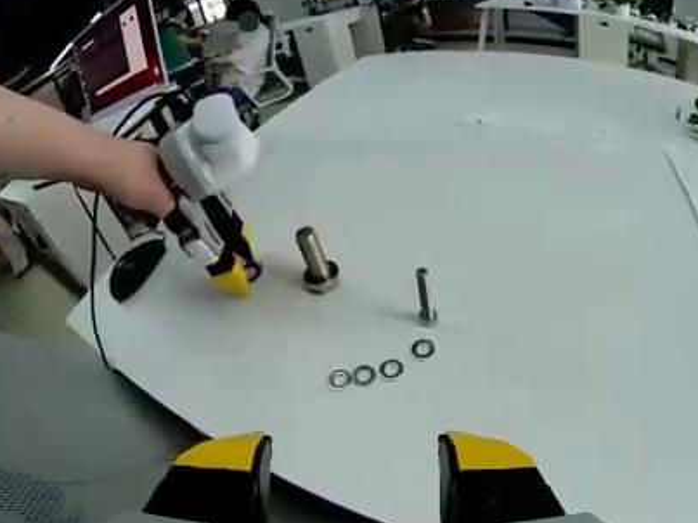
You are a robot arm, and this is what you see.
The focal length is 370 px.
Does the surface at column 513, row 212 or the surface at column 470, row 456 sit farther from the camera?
surface at column 513, row 212
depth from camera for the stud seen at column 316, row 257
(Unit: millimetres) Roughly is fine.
346
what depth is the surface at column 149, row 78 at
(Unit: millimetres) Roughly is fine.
599
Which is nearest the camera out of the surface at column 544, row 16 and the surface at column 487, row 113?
surface at column 487, row 113
